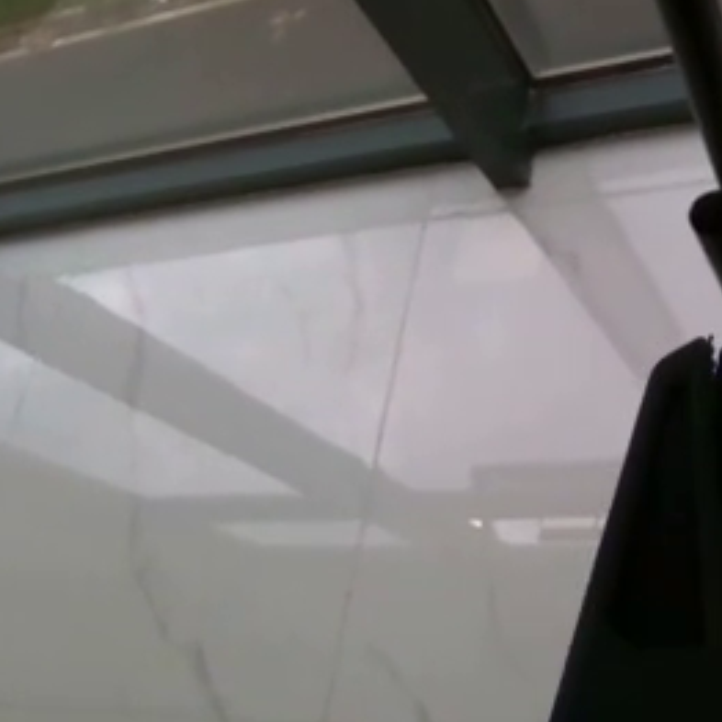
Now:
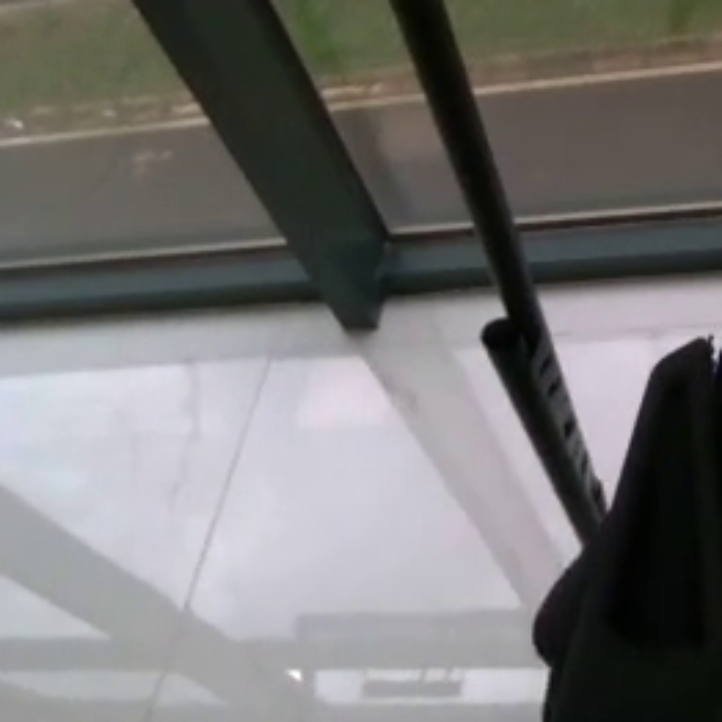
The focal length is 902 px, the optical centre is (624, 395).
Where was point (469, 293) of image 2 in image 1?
[625, 138]
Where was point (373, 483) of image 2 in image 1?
[537, 349]
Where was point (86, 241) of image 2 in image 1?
[236, 113]
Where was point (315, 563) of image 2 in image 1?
[486, 433]
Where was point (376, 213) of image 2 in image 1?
[517, 57]
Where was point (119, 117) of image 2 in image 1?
out of view
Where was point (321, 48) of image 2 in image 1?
out of view
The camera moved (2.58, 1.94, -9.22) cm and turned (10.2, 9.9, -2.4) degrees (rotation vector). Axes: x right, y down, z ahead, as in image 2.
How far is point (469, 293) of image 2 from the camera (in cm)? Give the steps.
Same point in image 1: (625, 138)
Lens distortion: small
With the camera's turn undone = (625, 138) rotated by (-10.2, -9.9, 2.4) degrees = (477, 300)
Parallax in x = 477 - 469 = 8 px, too small to triangulate
Depth ≈ 154.3 cm
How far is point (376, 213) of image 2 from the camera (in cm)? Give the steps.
Same point in image 1: (517, 57)
Lens distortion: small
With the camera's turn undone = (517, 57) rotated by (-10.2, -9.9, 2.4) degrees = (374, 215)
Parallax in x = 374 - 376 = -2 px, too small to triangulate
Depth ≈ 156.6 cm
